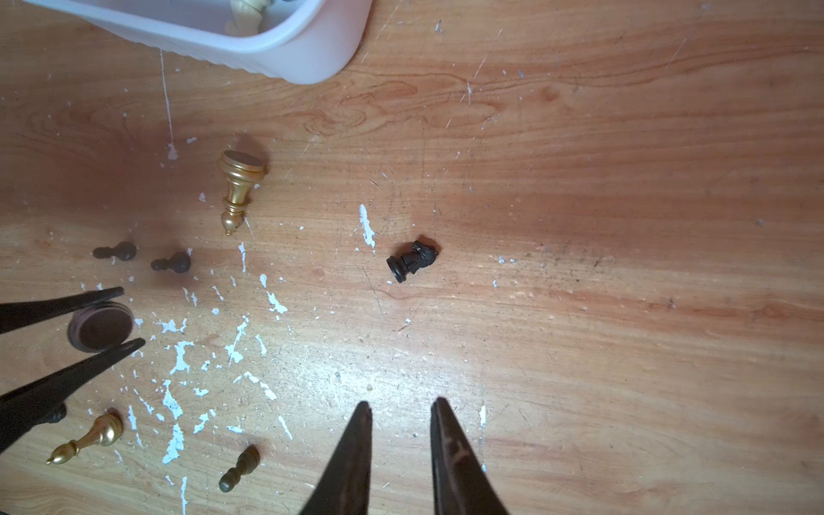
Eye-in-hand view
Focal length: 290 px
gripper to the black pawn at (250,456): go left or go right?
left
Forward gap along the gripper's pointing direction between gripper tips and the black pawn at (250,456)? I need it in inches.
2.8 inches
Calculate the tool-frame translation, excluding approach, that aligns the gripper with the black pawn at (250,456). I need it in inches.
left: 4.7 inches; down: 5.8 inches
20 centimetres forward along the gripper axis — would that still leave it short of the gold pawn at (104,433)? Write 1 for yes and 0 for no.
0
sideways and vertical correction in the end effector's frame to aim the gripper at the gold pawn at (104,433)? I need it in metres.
left: 0.260 metres; down: 0.156 metres
